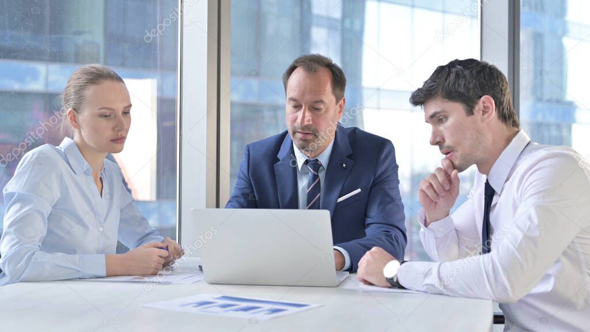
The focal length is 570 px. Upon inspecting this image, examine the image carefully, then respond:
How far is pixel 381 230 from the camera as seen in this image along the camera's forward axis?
2221 millimetres

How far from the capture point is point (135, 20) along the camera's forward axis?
9.88ft

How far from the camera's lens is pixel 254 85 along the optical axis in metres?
3.24

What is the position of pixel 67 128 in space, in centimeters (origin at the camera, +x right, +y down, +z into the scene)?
(-97, -16, 244)

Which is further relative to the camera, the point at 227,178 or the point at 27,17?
the point at 227,178

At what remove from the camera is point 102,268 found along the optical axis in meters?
1.82

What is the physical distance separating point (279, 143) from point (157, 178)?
901 millimetres

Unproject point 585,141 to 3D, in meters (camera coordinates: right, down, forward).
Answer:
(1.65, -0.14, 3.26)

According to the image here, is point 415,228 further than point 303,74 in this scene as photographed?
Yes

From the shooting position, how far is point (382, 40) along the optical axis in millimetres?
3281

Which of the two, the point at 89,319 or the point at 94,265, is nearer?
the point at 89,319

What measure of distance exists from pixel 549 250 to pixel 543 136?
199cm

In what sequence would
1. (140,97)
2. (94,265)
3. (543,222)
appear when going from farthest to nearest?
(140,97) > (94,265) > (543,222)

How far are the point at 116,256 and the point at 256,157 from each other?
889 millimetres

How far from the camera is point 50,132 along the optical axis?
2.66 meters

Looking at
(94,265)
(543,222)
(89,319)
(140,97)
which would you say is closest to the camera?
(89,319)

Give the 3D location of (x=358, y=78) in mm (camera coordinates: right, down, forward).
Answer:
(361, -496, 3260)

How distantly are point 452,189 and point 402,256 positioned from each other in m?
0.36

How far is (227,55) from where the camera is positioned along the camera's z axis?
3.16 meters

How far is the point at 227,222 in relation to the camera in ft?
5.20

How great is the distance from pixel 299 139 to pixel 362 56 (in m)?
1.02

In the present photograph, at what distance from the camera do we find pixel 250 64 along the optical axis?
127 inches

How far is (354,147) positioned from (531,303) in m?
1.08
